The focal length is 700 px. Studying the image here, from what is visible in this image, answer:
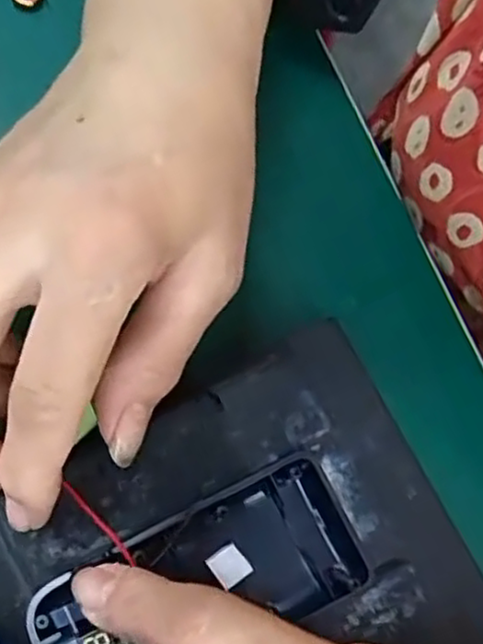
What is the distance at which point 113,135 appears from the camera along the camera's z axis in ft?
0.58

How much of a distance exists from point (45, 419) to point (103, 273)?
0.04 m

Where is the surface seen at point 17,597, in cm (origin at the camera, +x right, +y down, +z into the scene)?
(-7.0, 8.6, 20.3)

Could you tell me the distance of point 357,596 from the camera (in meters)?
0.20

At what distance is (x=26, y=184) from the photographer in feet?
0.55

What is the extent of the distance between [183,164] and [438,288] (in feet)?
0.46

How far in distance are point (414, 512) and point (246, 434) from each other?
0.199ft

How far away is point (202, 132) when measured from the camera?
0.615ft

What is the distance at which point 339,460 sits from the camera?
22.5cm

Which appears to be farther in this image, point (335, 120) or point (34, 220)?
point (335, 120)

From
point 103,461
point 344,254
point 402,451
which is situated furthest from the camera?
point 344,254

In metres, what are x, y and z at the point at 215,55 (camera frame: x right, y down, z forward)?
(-0.009, -0.072, 0.201)

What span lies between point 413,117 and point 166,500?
0.535 ft

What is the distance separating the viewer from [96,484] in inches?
7.76

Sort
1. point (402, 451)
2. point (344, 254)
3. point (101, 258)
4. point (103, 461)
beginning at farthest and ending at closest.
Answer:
point (344, 254), point (402, 451), point (103, 461), point (101, 258)

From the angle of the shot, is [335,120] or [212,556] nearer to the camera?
[212,556]

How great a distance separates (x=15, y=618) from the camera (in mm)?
201

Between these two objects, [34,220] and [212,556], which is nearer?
[34,220]

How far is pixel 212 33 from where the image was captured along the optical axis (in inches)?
8.00

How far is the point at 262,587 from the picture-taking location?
203mm

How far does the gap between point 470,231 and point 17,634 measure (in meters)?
0.20

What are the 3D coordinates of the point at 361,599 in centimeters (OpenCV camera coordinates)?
(3.4, 8.2, 20.3)

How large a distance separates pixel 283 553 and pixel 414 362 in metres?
0.10
